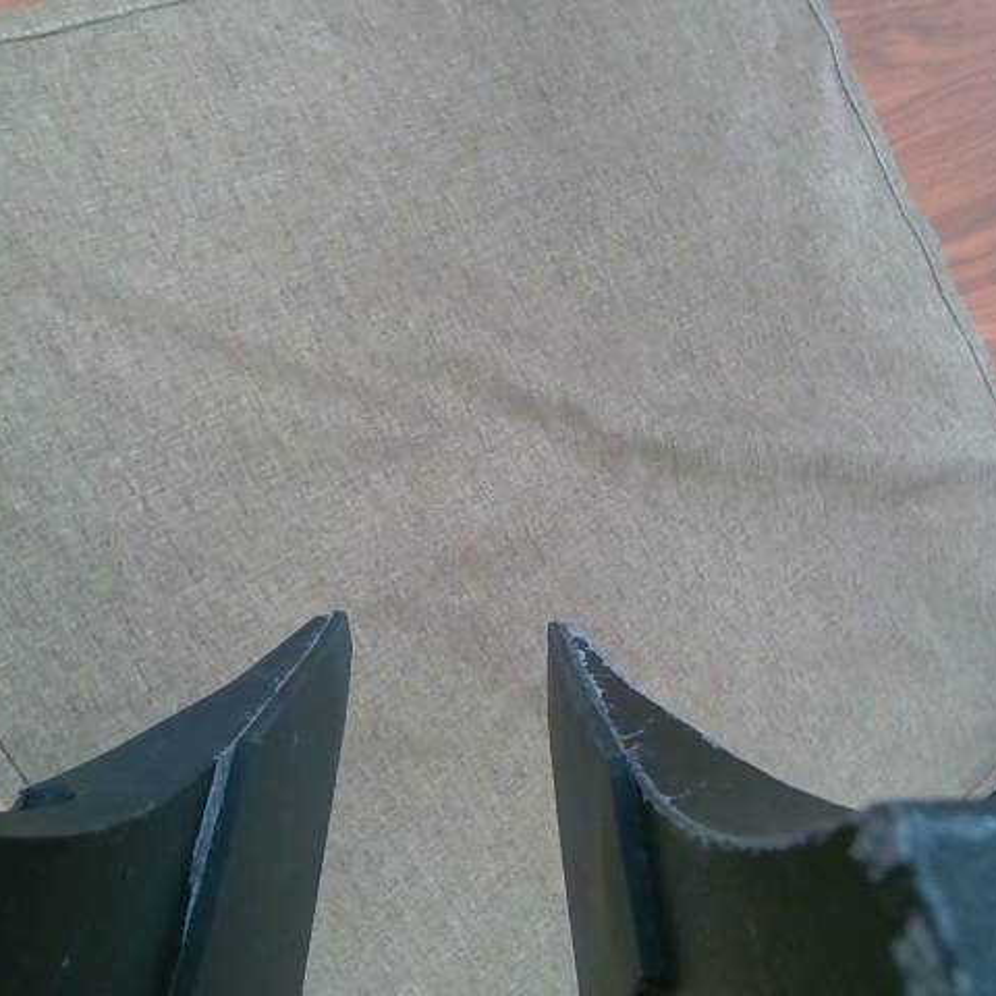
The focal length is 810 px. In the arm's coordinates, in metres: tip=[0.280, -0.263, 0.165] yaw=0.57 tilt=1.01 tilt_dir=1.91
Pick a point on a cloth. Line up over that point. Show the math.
Cloth: pixel (461, 322)
Going straight down, the gripper lands at: (317, 624)
Error right in the image ≈ 0.051 m
Error up in the image ≈ 0.117 m
Image right, in the arm's axes = (cos(yaw), sin(yaw)) = (cos(0.57), sin(0.57)) = (0.842, 0.540)
Image up, in the arm's axes = (-sin(yaw), cos(yaw)) = (-0.540, 0.842)
Move = error right × image right + error up × image up = 0.051 × (0.842, 0.540) + 0.117 × (-0.540, 0.842) = (-0.020, 0.126) m
Target = tip + move = (0.280, -0.263) + (-0.020, 0.126) = (0.260, -0.137) m
Length of the move = √((-0.020)² + 0.126²) = 0.128 m
Lined up before moving (within 0.02 m)? 0.128 ≥ 0.02, so no
